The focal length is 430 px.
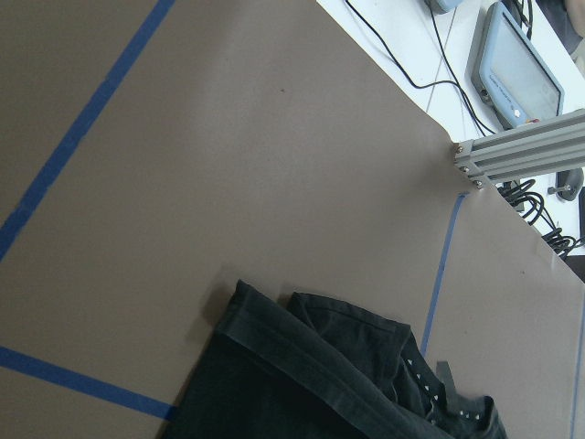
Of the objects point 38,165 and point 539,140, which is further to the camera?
point 539,140

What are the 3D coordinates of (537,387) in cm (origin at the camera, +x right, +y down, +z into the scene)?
(35.3, 23.8, 61.0)

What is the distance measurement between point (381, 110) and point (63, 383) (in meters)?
0.393

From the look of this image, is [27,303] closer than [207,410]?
Yes

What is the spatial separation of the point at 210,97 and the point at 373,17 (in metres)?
0.421

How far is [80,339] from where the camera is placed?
0.272 meters

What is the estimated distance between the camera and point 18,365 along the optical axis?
0.821ft

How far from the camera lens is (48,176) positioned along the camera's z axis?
27.2cm

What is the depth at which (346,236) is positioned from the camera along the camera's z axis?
42.1 cm

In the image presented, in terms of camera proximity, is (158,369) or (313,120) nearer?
(158,369)

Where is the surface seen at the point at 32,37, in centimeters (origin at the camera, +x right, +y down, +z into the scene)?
(-17.0, -12.0, 27.5)

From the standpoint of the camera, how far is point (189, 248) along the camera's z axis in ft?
1.059

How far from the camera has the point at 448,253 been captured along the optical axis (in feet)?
1.704

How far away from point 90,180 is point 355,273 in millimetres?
252

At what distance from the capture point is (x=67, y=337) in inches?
10.52

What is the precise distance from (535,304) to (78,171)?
0.636m

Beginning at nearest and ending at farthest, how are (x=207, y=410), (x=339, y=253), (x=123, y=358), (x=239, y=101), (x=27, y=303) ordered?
(x=27, y=303), (x=123, y=358), (x=207, y=410), (x=239, y=101), (x=339, y=253)

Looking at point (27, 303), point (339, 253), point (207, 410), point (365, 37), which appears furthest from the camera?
point (365, 37)

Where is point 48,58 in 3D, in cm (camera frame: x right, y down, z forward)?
(-16.1, -10.8, 28.0)

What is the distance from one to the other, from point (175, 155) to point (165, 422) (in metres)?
0.193

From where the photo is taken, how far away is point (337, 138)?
0.430 m

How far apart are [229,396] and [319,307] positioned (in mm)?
108

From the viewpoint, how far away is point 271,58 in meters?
0.391
